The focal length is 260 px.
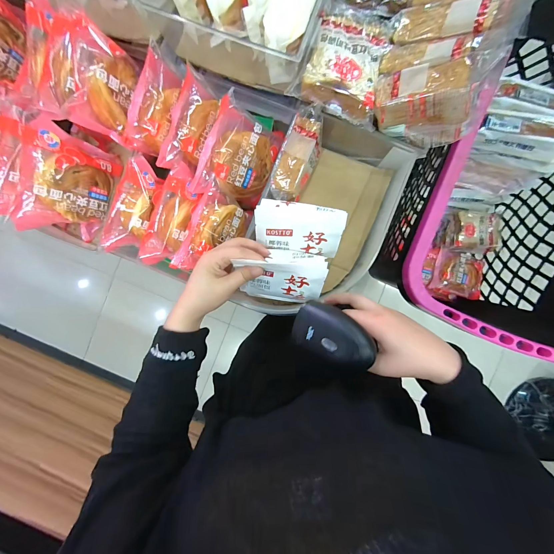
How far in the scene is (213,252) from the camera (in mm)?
308

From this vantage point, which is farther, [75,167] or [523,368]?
[523,368]

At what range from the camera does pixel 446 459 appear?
8.91 inches

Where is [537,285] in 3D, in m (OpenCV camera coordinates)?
(0.579, 0.018, 0.589)

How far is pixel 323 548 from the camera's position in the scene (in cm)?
16.2

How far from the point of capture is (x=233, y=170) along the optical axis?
375 mm

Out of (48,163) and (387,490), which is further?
(48,163)

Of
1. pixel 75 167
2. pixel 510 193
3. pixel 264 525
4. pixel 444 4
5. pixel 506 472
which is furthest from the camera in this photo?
pixel 510 193

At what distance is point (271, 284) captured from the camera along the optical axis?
35.6cm

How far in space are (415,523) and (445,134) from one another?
0.41 metres

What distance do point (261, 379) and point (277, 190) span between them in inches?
10.93

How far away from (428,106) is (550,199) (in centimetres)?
57.5

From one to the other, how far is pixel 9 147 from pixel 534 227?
103.3 cm

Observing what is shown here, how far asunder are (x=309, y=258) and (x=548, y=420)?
1.58 m

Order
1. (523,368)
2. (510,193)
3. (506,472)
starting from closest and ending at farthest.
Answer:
(506,472)
(510,193)
(523,368)

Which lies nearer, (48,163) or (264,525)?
(264,525)

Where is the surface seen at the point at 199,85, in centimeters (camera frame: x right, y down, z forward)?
(-10.6, -26.1, 36.1)

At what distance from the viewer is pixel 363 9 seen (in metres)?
0.34

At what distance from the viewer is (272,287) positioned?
362 millimetres

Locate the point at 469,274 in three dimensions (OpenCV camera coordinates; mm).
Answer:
(532, -6, 733)

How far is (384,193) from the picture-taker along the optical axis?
437 mm

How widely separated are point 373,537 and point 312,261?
24.6 cm

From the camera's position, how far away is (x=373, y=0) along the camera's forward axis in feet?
1.10
